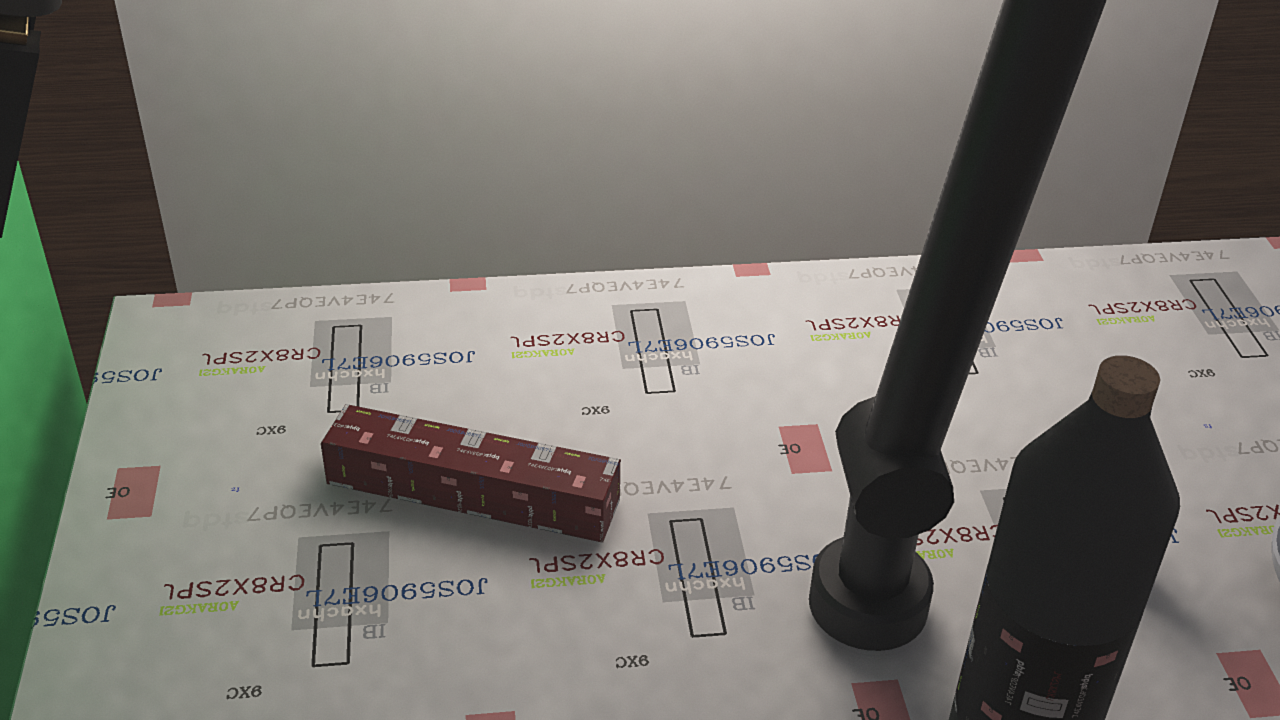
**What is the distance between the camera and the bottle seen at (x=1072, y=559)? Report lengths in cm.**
77.5 centimetres.

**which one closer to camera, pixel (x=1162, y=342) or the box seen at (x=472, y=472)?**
The box seen at (x=472, y=472).

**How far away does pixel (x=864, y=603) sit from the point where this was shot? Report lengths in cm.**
99.0 centimetres.

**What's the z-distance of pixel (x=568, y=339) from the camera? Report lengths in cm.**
125.3 centimetres.

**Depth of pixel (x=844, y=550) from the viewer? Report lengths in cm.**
99.0 centimetres.

